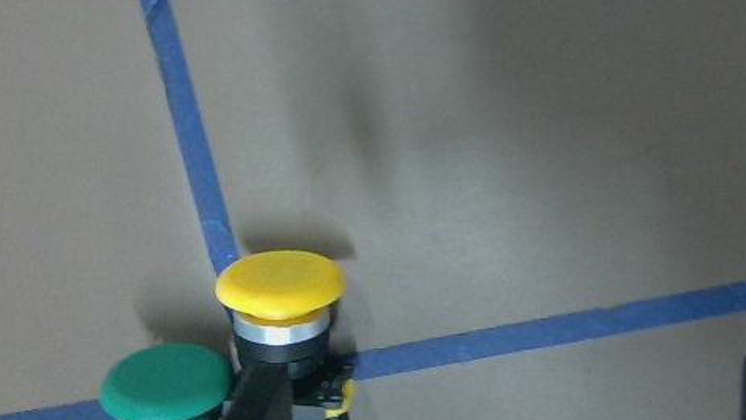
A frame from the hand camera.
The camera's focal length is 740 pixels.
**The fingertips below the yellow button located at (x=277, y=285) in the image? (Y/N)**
Y.

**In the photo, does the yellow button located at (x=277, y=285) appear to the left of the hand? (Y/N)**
Y

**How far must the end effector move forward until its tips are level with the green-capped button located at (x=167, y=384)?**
Close to 7.1 cm.

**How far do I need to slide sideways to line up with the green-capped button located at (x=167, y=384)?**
Roughly 10.4 cm to the left for the green-capped button located at (x=167, y=384).

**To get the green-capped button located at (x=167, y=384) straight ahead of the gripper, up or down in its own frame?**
In the gripper's frame, pointing straight at the green-capped button located at (x=167, y=384) requires the gripper to move down.

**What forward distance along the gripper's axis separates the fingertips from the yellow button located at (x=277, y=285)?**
It's 7.0 cm.

